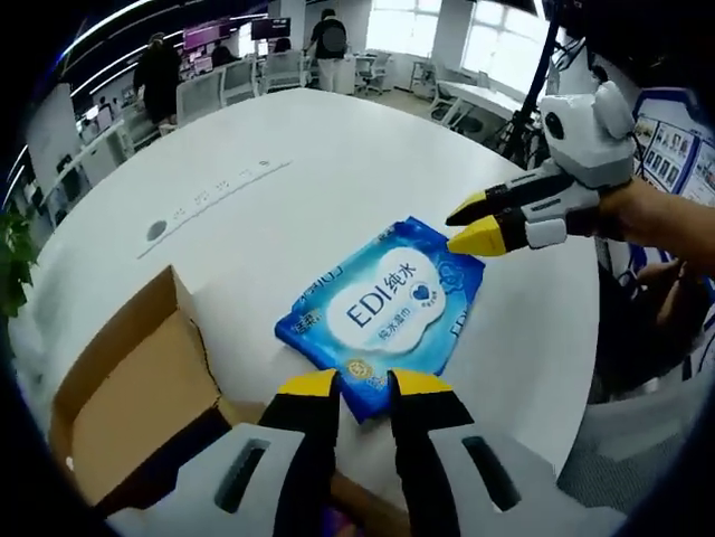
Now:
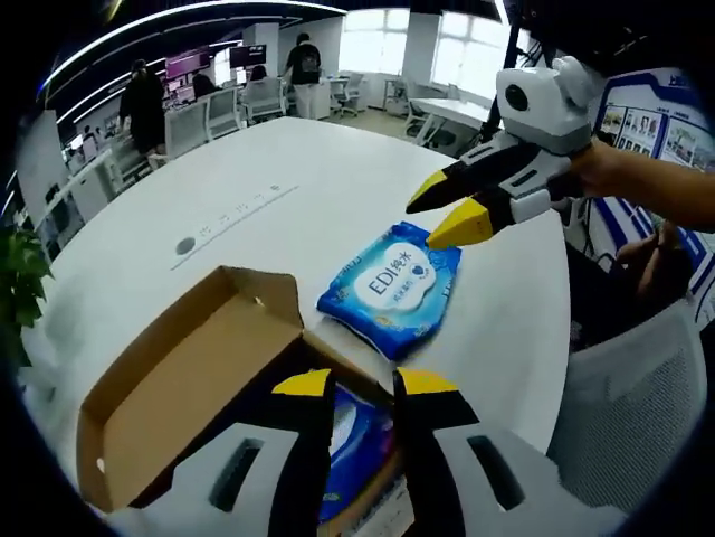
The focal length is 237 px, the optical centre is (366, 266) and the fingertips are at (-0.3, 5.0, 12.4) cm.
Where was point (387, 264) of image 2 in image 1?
[379, 280]
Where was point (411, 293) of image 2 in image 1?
[406, 328]
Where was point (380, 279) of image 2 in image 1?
[365, 303]
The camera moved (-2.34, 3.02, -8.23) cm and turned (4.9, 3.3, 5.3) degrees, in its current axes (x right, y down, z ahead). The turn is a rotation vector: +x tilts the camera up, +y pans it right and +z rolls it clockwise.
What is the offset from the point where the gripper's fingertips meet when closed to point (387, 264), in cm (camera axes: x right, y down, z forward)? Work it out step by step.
Match in image 1: (379, 280)
Lens distortion: small
Corrected for the turn = (379, 280) rotated by (-4.9, -3.3, -5.3) degrees = (368, 300)
Disparity in y = 300 - 264 = 36 px
Pixels from centre = 300 - 266 = 34 px
Depth = (focal length * move down - pixels from centre * move ahead) / disparity = (237 * 3.02 - 34 * (-8.23)) / 36 = (715.74 - (-279.82)) / 36 = 995.56 / 36 = 27.7 cm
Right of the camera = (x - centre x) * depth / focal length = (387 - 366) * 27.7 / 237 = 2.5 cm
Down from the camera = (y - centre y) * depth / focal length = (264 - 266) * 27.7 / 237 = -0.2 cm
Offset = (right, down, depth) - fingertips = (2.5, -0.2, 27.7) - (-0.3, 5.0, 12.4) = (2.8, -5.2, 15.3) cm
Between the fingers? no
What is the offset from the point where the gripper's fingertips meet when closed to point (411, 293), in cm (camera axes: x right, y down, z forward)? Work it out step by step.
Match in image 1: (406, 328)
Lens distortion: small
Corrected for the turn = (406, 328) rotated by (-4.9, -3.3, -5.3) degrees = (400, 346)
Disparity in y = 346 - 293 = 53 px
Pixels from centre = 346 - 266 = 80 px
Depth = (focal length * move down - pixels from centre * move ahead) / disparity = (237 * 3.02 - 80 * (-8.23)) / 53 = (715.74 - (-658.4)) / 53 = 1374.14 / 53 = 25.9 cm
Right of the camera ≈ 5.1 cm
Down from the camera ≈ 3.1 cm
Offset = (right, down, depth) - fingertips = (5.1, 3.1, 25.9) - (-0.3, 5.0, 12.4) = (5.4, -1.9, 13.5) cm
Between the fingers? no
